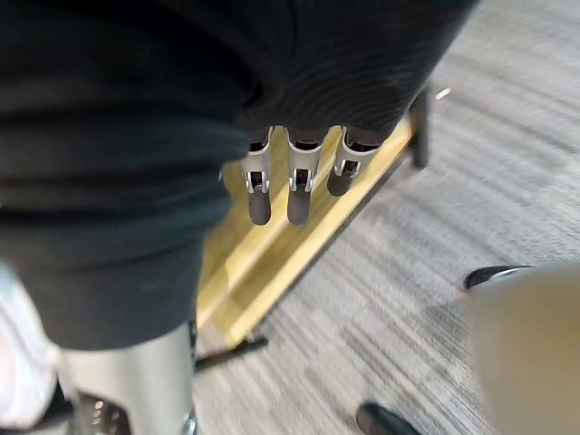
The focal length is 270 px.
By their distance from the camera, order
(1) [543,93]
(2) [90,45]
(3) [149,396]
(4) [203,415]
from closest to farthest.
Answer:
(2) [90,45]
(3) [149,396]
(1) [543,93]
(4) [203,415]

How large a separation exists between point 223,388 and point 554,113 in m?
0.892

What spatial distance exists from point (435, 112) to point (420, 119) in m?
0.205

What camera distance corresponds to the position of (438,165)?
21.00 inches

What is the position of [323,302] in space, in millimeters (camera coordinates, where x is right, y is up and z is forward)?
(90, -162, 597)

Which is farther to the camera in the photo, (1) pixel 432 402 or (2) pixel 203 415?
(2) pixel 203 415

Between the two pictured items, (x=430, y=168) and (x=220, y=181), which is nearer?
(x=220, y=181)

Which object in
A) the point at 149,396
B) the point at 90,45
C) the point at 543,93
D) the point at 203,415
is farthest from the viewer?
the point at 203,415

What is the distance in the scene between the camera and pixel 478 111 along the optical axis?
51.5 centimetres

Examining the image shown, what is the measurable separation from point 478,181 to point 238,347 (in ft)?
1.836

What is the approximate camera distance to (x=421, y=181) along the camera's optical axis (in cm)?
54.2

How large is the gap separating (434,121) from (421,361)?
0.463 meters

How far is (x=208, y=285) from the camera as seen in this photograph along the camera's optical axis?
1.258 ft

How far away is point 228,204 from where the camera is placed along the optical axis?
0.063 m

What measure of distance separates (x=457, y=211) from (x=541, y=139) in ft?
0.590

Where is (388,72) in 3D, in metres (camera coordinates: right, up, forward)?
(0.023, 0.034, 0.060)

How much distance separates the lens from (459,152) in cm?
51.9

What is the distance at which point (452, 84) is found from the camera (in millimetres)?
541

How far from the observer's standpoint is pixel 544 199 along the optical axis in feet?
1.484

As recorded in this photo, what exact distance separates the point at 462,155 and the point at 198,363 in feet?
2.004

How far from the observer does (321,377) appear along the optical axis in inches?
22.74

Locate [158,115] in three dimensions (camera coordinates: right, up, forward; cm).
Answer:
(-1.8, 1.7, 4.1)

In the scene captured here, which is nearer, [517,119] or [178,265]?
[178,265]
